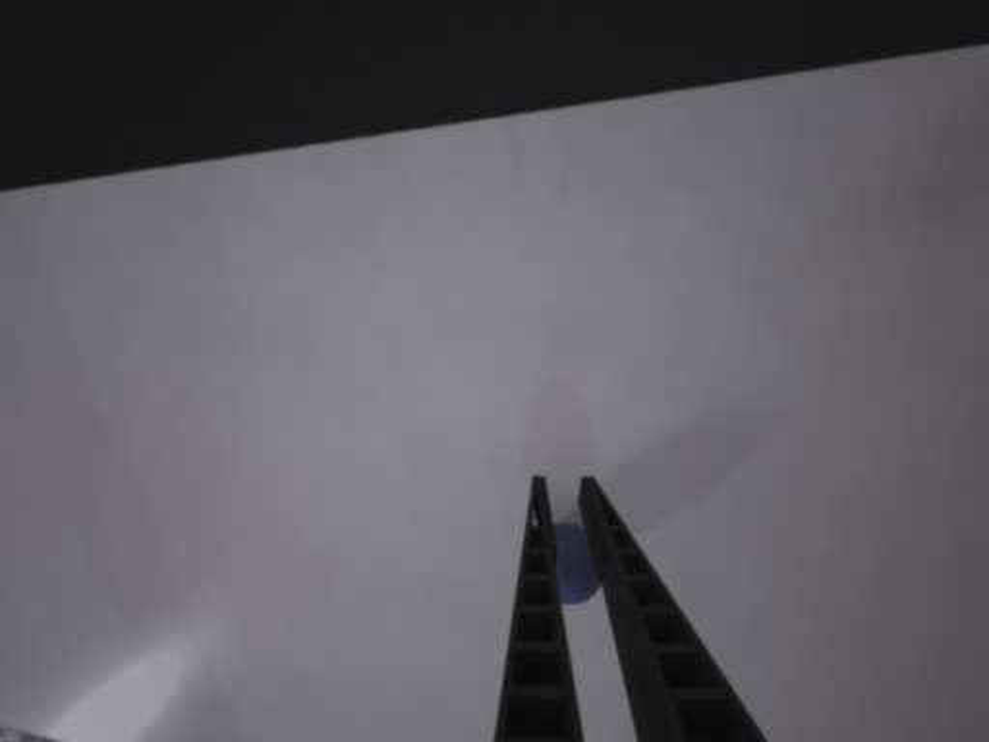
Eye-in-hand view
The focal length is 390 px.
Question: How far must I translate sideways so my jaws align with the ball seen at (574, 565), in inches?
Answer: Right: 0.4 inches.

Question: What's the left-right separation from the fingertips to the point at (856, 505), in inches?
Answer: Right: 6.3 inches.

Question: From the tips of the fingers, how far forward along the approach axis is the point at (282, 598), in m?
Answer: 0.040 metres.

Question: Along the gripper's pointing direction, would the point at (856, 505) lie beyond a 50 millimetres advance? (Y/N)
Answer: N.

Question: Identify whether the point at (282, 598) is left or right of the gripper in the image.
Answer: Left.

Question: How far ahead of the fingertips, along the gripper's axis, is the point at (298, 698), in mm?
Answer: 14 millimetres.

